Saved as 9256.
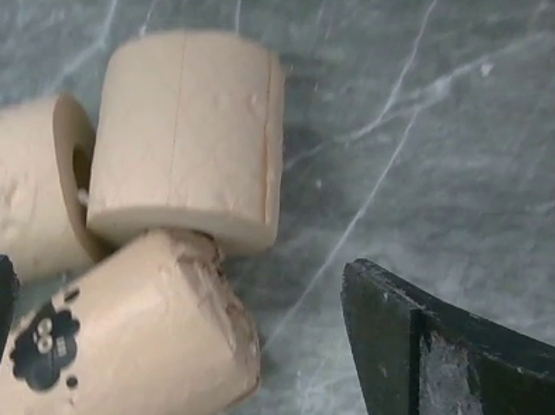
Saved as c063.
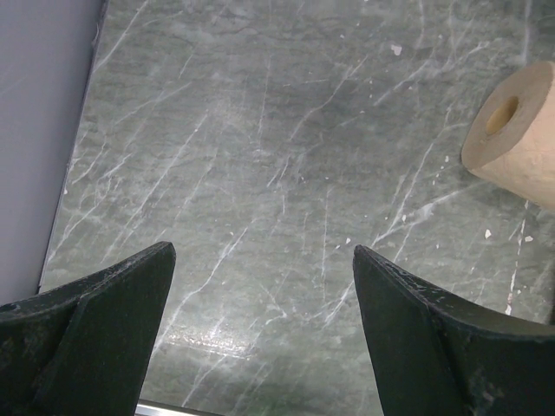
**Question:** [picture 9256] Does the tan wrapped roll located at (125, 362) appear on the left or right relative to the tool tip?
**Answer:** left

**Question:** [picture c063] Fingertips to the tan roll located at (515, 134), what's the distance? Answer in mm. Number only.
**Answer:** 269

